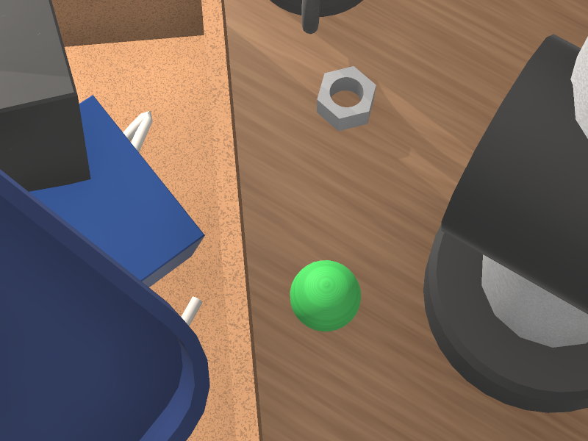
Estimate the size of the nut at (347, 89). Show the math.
Real span ≈ 4.0 cm
Edges: (337, 130), (354, 66)
Span in pixels = √((354 - 337)² + (130 - 66)²) = 66 px
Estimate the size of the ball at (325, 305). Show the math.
Real span ≈ 3.9 cm
Edges: (325, 260), (325, 331)
Span in pixels = 331 - 260 = 71 px
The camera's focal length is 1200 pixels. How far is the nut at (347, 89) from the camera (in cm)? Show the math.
Distance = focal length × real span / span in pixels = 1200 × 4.0 / 66 = 72.7 cm
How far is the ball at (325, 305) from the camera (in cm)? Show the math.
Distance = focal length × real span / span in pixels = 1200 × 3.9 / 71 = 65.9 cm
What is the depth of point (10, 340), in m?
0.561
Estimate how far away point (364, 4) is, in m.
0.763
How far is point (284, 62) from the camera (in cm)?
74.7
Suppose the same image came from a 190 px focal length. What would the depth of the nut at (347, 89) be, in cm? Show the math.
Distance = focal length × real span / span in pixels = 190 × 4.0 / 66 = 11.5 cm
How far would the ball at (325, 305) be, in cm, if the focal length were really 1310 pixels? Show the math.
Distance = focal length × real span / span in pixels = 1310 × 3.9 / 71 = 72.0 cm
